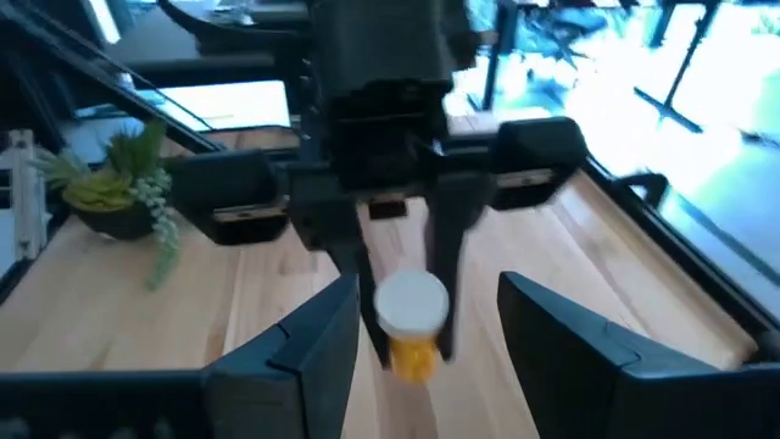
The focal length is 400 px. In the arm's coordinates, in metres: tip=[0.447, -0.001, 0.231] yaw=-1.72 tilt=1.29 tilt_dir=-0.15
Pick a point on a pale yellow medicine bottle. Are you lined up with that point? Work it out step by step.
Pale yellow medicine bottle: at (410, 298)
Going straight down, the gripper lands at: (431, 339)
Gap right in the image ≈ -0.006 m
Gap up in the image ≈ 0.015 m
Image right, in the arm's axes = (cos(yaw), sin(yaw)) = (cos(-1.72), sin(-1.72)) = (-0.149, -0.989)
Image up, in the arm's axes = (-sin(yaw), cos(yaw)) = (0.989, -0.149)
Move = gap right × image right + gap up × image up = -0.006 × (-0.149, -0.989) + 0.015 × (0.989, -0.149) = (0.016, 0.004) m
New position = tip + move = (0.447, -0.001) + (0.016, 0.004) = (0.463, 0.003) m
Distance to move = √(0.016² + 0.004²) = 0.016 m
Lined up (within 0.02 m)? 0.016 < 0.02, so yes
